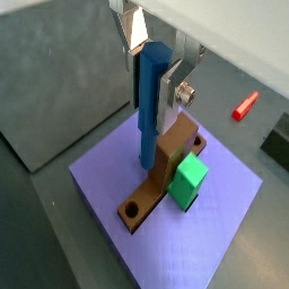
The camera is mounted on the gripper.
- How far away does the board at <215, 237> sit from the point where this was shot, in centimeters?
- ~24.5 cm.
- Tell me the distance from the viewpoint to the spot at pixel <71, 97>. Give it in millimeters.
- ~366 mm.
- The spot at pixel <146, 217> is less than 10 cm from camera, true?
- No.
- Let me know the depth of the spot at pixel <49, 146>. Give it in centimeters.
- ~34.7 cm.
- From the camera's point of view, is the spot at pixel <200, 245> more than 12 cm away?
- Yes.
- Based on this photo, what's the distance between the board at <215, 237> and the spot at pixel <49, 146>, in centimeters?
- ~31.7 cm.
